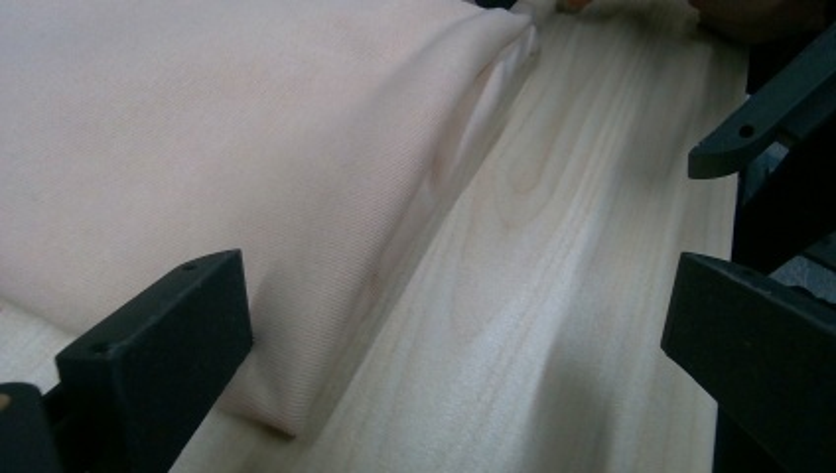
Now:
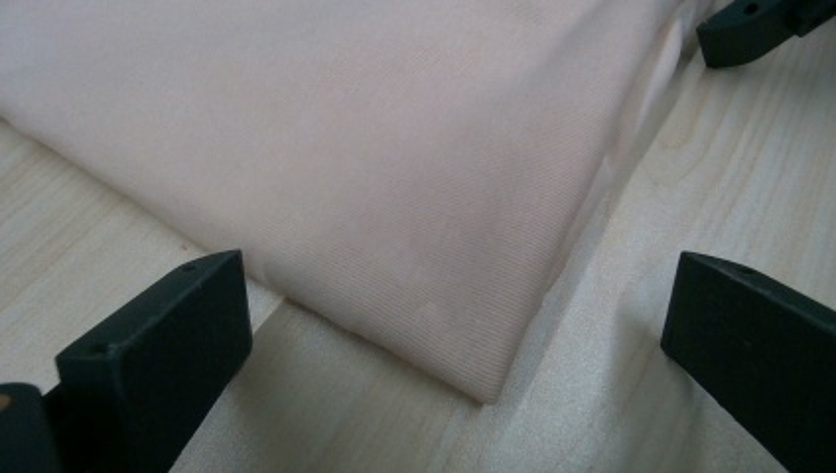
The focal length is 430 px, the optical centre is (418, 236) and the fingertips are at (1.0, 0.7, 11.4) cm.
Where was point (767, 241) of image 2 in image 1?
[597, 278]
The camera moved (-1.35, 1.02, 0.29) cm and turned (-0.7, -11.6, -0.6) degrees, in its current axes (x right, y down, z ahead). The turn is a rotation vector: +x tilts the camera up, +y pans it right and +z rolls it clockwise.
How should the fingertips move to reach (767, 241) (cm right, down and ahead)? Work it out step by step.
In image 1: (597, 278)
Lens distortion: small
Corrected for the turn = (597, 278) rotated by (0.7, 11.6, 0.6) degrees = (709, 280)
Disparity in x = 709 - 767 = -58 px
Pixels from centre = 709 - 418 = 291 px
Depth = (focal length × move right - pixels from centre × move ahead) / disparity = (430 × (-1.35) - 291 × 0.29) / (-58) = (-580.5 - 84.39) / (-58) = -664.89 / (-58) = 11.5 cm
Right of the camera ≈ 9.5 cm
Down from the camera ≈ 0.1 cm
Offset = (right, down, depth) - fingertips = (9.5, 0.1, 11.5) - (1.0, 0.7, 11.4) = (8.5, -0.6, 0.1) cm
Is that point where the fingertips would close? no
